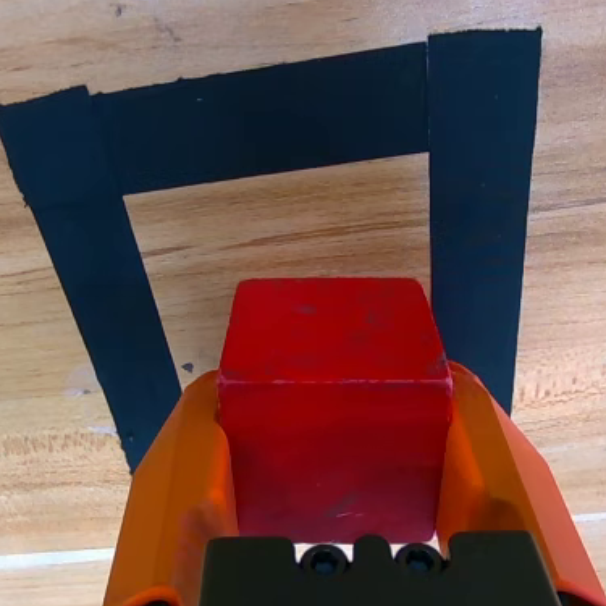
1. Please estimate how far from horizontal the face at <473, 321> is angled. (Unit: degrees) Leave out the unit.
0
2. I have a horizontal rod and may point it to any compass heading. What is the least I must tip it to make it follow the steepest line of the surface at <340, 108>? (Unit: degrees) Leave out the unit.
0
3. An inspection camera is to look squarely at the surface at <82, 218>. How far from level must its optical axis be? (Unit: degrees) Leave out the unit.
89
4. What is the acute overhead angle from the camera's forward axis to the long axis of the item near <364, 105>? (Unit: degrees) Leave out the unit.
81
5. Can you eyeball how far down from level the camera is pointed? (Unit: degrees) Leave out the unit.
60
